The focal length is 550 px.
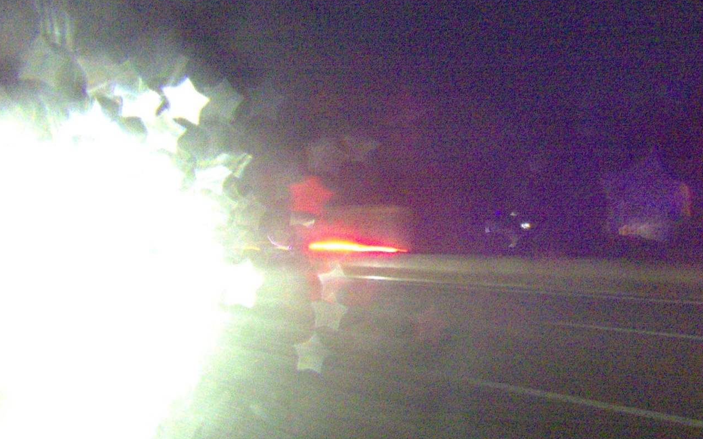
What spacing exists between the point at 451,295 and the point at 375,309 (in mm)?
2735

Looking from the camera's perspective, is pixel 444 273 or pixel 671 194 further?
pixel 671 194

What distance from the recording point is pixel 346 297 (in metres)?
12.6

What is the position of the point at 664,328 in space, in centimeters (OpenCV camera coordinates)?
(450, 152, 791)

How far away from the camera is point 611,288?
40.7ft

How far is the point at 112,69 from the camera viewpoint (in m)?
1.47

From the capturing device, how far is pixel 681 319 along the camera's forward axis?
8.67 m

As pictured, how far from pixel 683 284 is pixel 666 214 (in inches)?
1122

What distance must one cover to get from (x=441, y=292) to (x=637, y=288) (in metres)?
4.30

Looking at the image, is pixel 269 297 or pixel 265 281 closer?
pixel 269 297

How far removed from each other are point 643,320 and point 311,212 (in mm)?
35138

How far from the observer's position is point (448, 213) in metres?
47.2

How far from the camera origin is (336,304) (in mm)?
11289

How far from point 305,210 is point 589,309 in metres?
34.5

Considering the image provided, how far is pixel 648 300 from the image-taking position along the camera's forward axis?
35.6 ft

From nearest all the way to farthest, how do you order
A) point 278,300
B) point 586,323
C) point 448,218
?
point 586,323 < point 278,300 < point 448,218

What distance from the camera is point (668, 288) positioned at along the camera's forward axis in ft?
38.9

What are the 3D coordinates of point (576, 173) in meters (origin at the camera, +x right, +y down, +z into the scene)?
(16.63, -3.31, 40.80)

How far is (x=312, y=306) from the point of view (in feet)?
36.3

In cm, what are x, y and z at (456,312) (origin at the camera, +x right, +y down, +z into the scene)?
(190, 164, 1001)

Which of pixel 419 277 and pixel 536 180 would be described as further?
pixel 536 180

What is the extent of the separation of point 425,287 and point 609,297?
4390mm

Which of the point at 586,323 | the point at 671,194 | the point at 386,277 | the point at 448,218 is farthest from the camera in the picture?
the point at 448,218
